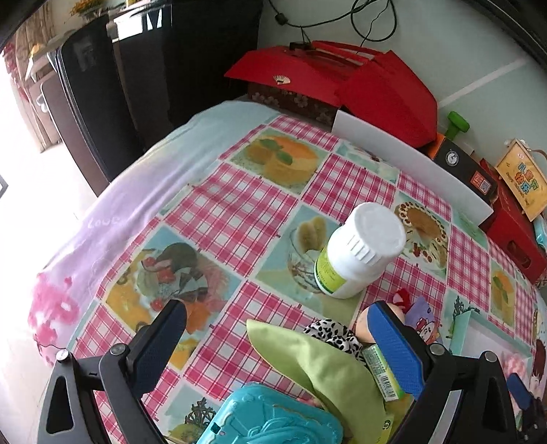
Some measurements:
foreground pick, the green packet at pixel <382, 371> vs the teal plastic case at pixel <273, 426> - the teal plastic case
the checked tablecloth at pixel <240, 208> camera depth - 10.8 in
the black-and-white spotted fabric at pixel <335, 335> camera distance - 7.2 in
distance the checked tablecloth at pixel <240, 208> to the green packet at pixel <382, 371> - 9.3 in
Euclidean distance the teal plastic case at pixel <273, 426> to the green cloth pouch at pixel <324, 375> - 2.8 in
closer to viewer the point at <161, 147> vs the white bottle at pixel <357, 251> - the white bottle at pixel <357, 251>
